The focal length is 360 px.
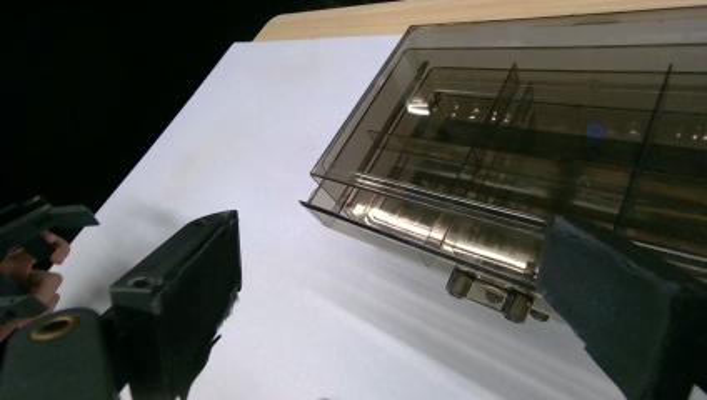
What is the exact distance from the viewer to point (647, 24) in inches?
6.81

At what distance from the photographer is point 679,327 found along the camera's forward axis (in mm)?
60

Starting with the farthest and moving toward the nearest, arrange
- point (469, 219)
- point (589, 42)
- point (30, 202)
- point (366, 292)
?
point (30, 202) → point (366, 292) → point (589, 42) → point (469, 219)

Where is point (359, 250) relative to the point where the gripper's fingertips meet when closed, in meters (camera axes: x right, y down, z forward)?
(-0.003, 0.033, 0.189)

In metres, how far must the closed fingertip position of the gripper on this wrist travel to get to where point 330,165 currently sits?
0.11

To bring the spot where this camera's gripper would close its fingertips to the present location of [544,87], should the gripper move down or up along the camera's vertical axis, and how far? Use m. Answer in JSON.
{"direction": "up", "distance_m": 0.075}

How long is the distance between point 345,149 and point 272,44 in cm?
43.2

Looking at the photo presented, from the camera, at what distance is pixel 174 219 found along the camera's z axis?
45.1 centimetres

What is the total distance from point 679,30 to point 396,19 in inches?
13.20

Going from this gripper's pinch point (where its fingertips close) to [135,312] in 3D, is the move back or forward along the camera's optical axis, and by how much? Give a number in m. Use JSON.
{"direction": "back", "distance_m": 0.051}

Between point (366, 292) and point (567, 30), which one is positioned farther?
point (366, 292)

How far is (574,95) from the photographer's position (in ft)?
0.67

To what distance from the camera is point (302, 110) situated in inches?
17.38

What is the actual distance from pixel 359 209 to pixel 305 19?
1.634 feet

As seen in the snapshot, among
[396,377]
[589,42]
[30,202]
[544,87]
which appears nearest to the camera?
[589,42]

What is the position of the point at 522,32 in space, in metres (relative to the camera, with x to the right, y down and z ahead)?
(0.100, -0.099, 0.210)

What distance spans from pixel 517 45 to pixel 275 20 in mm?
548

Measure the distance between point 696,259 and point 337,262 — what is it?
23.4 centimetres

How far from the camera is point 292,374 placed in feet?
0.89

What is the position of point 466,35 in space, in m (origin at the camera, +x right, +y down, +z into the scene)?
(0.073, -0.106, 0.230)

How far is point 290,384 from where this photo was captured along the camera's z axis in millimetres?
269

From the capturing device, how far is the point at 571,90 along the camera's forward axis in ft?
0.67

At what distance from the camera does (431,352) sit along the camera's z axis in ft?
0.77

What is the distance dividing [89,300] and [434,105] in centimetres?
47.3

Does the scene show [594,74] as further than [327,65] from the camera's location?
No

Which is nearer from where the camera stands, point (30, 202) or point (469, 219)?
point (469, 219)

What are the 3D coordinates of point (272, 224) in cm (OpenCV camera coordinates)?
(-8.0, 2.3, 36.6)
